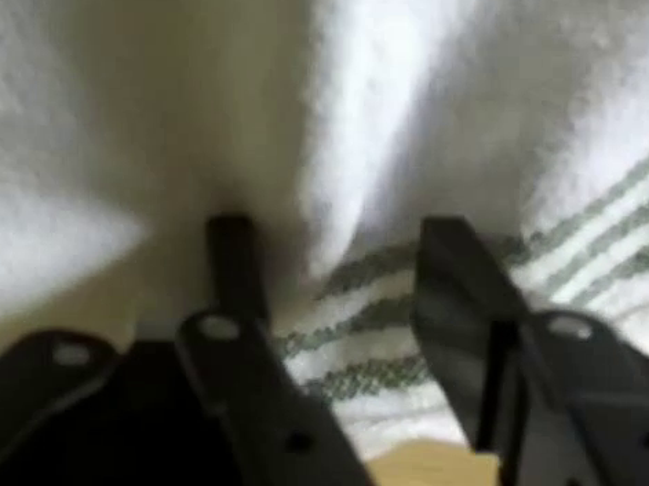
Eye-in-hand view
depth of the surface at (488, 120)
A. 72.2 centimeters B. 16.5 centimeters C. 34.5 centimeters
B

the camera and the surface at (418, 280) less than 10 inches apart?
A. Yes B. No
A

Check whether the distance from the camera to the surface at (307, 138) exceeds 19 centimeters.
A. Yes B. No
B

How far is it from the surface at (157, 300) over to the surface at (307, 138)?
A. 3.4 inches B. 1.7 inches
B

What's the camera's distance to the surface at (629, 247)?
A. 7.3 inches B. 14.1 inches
A

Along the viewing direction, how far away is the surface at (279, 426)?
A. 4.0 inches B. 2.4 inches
A

